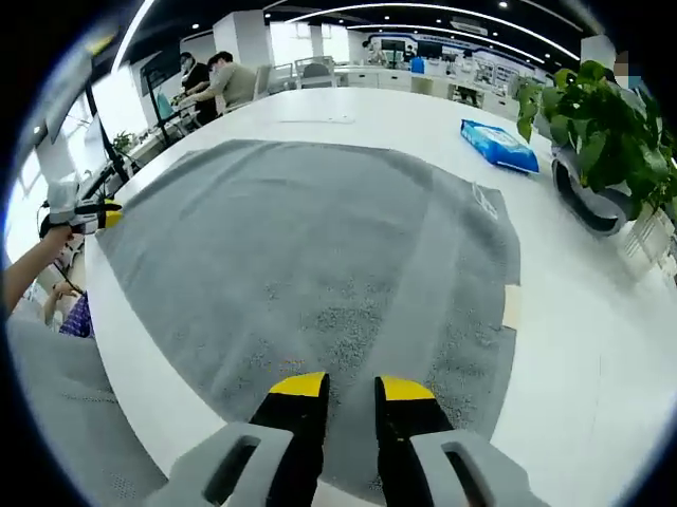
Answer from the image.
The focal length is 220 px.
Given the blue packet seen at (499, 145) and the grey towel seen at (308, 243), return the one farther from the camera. The blue packet
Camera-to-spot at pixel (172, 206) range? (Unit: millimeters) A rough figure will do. 265 mm
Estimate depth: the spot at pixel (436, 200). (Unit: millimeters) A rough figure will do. 222 mm
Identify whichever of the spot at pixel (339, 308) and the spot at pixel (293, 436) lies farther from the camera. The spot at pixel (339, 308)
